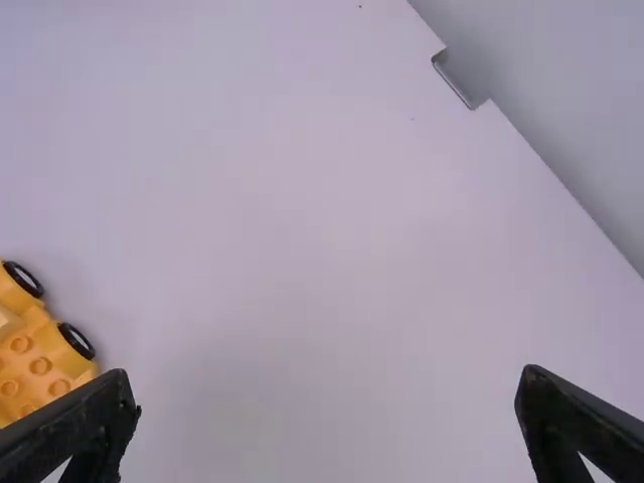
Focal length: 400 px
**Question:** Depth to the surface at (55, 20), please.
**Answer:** 28.6 cm

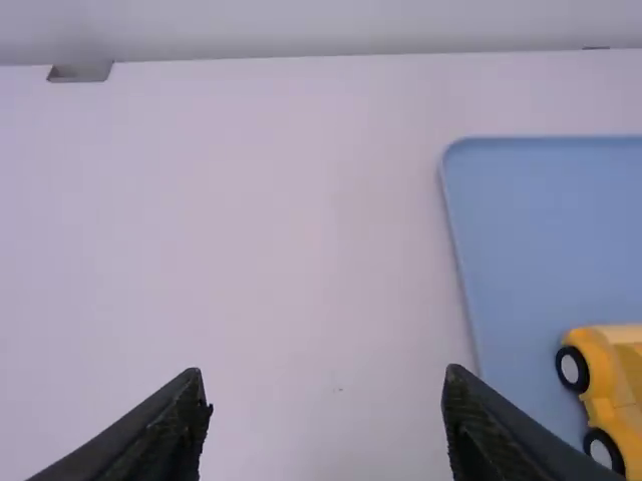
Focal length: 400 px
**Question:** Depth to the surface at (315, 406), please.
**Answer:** 25.0 cm

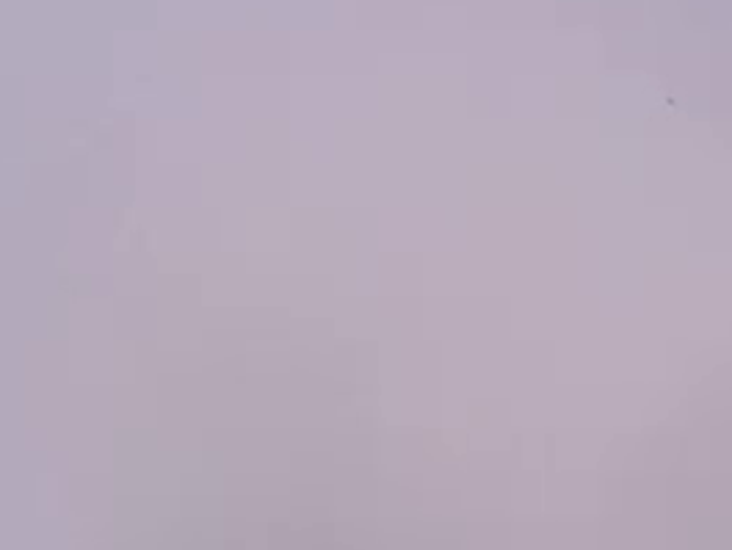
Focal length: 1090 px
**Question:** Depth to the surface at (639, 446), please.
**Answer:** 31.0 cm

